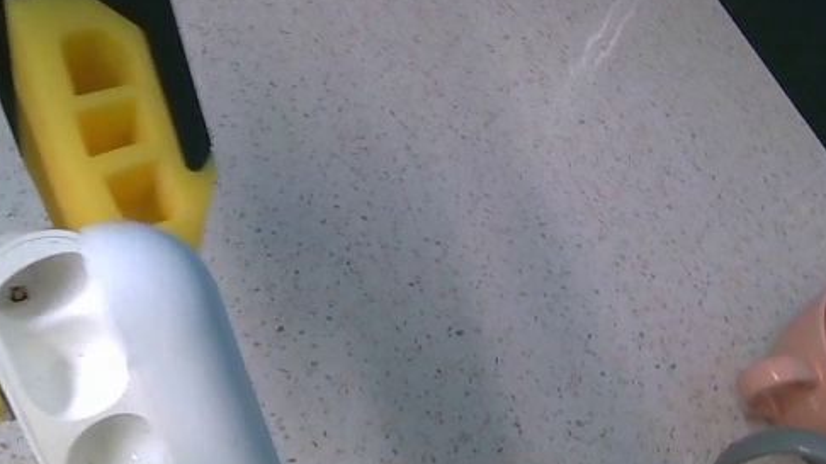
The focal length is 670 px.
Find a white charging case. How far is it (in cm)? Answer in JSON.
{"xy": [102, 328], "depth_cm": 9.8}
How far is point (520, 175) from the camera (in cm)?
47.9
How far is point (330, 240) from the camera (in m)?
0.409
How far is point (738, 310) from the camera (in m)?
0.459
